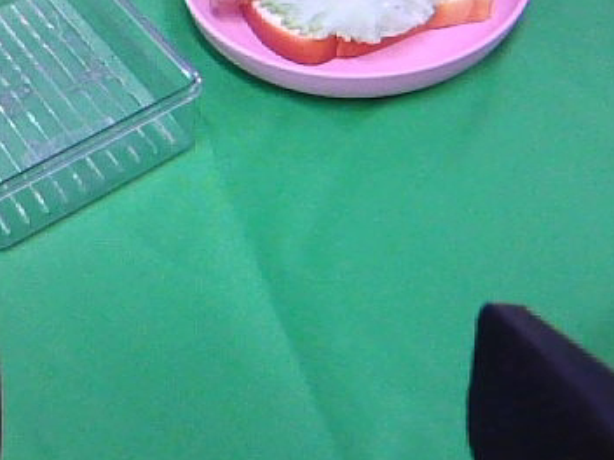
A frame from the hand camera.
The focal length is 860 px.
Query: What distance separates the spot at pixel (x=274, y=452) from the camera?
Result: 369 mm
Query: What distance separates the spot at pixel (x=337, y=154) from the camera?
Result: 460 mm
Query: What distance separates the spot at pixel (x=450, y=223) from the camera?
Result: 436 mm
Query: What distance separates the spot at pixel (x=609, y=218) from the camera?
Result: 441 mm
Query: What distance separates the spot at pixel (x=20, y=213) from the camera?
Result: 416 mm
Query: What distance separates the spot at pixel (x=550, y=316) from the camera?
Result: 410 mm
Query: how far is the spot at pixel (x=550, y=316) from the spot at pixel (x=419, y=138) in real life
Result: 115 mm
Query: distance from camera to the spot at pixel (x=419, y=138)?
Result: 467 mm
